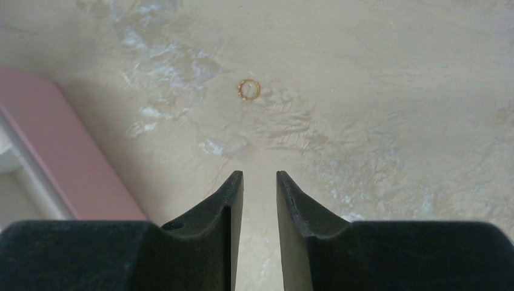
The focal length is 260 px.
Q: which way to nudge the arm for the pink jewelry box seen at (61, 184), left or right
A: left
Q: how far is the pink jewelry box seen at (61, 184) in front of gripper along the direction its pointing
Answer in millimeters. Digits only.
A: 16
